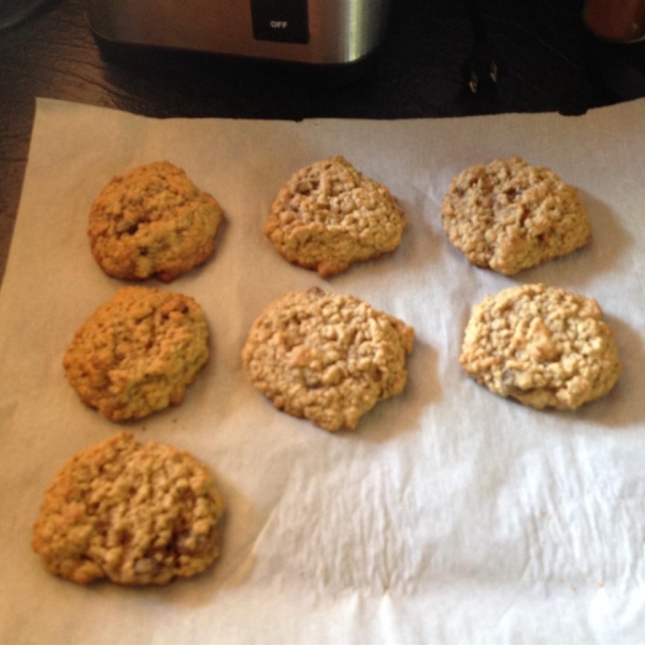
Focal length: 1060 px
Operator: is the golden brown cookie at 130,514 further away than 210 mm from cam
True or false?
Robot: true
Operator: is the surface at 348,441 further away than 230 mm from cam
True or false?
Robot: true
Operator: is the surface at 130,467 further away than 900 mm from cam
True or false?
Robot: false
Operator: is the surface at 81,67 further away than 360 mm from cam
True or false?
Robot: true
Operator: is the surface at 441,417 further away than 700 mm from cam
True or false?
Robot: false
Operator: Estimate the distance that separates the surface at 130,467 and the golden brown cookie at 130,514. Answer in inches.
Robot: 0.8 in
